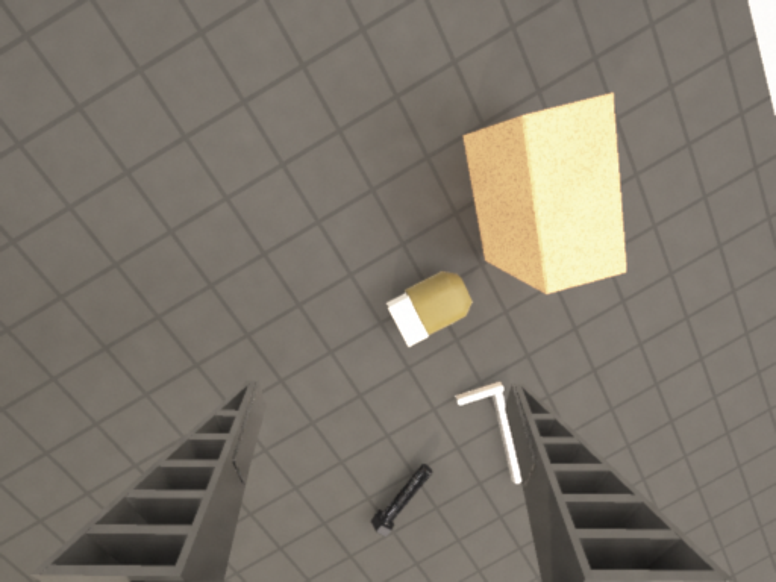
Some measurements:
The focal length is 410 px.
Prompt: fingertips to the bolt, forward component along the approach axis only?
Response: 2.7 cm

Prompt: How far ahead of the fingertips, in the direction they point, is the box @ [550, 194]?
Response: 5.1 cm

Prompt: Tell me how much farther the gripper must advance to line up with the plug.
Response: 6.9 cm

